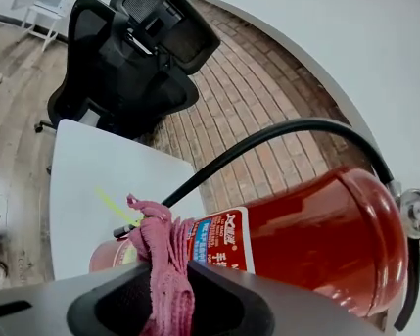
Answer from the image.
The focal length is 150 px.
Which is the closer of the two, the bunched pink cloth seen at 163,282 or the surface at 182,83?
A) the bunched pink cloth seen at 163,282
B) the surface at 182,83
A

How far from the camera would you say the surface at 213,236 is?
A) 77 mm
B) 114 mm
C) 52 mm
B

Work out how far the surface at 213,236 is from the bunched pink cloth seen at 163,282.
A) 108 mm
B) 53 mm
B

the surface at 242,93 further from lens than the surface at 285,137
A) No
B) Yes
B

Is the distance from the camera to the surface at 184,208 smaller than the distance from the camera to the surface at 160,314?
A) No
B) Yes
A

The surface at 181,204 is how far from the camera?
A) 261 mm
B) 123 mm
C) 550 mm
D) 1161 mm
C

